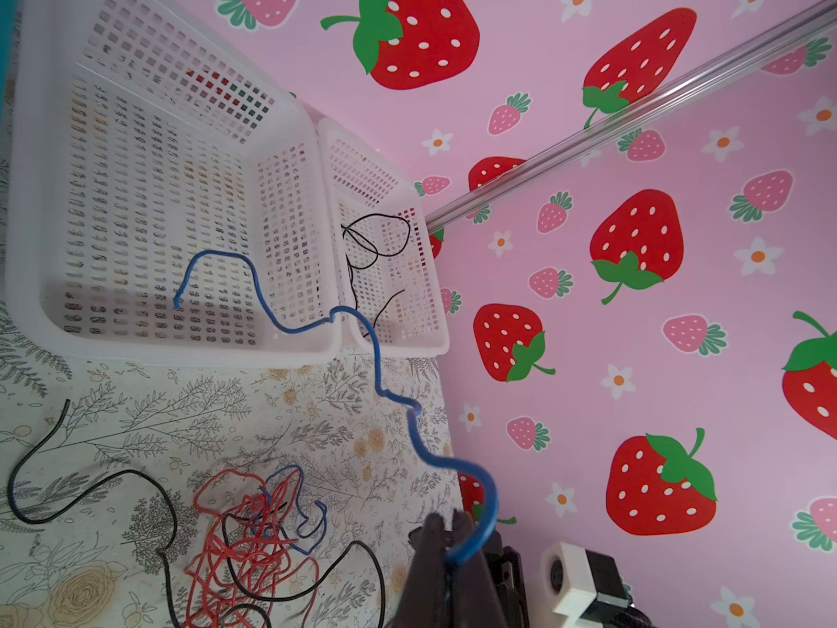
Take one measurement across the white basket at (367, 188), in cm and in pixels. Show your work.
True span ~ 35.5 cm
Opposite edges: (358, 138), (403, 357)
Apparent span = sqrt((403 - 358)**2 + (357 - 138)**2) = 224 px
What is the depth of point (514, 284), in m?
0.82
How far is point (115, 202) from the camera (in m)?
0.35
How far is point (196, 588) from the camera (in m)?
0.33
